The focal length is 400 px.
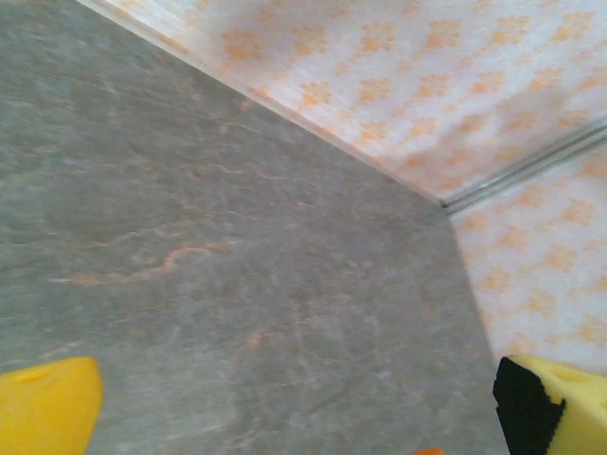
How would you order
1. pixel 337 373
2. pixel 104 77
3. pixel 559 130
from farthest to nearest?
pixel 559 130
pixel 337 373
pixel 104 77

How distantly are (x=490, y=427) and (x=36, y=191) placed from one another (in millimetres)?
701

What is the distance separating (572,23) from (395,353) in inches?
20.79

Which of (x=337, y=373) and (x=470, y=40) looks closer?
(x=337, y=373)

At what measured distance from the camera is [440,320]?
0.672 metres

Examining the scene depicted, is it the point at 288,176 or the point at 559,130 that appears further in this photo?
the point at 559,130

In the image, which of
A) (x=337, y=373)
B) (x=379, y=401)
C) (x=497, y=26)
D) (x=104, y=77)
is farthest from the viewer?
(x=497, y=26)

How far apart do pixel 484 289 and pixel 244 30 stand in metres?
0.700

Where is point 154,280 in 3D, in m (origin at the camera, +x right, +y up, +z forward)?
(-0.131, -0.046, 0.346)

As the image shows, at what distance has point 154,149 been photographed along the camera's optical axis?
407 millimetres

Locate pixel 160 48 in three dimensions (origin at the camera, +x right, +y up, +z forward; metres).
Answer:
(-0.175, 0.220, 0.481)

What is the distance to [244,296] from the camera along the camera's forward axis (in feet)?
1.340

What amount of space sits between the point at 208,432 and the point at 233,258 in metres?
0.166

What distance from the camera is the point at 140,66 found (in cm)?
44.4

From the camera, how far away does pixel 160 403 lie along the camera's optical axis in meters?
0.305

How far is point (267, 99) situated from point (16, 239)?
40.2 centimetres

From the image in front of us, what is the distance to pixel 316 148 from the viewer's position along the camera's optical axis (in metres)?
0.633

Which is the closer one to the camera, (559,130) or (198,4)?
(198,4)

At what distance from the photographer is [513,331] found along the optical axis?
802 mm

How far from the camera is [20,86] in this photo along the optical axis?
1.097 feet

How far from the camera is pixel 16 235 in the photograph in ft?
0.933

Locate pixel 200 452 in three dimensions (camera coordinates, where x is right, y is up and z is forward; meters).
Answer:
(-0.082, -0.178, 0.310)

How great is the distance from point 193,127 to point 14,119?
181 mm
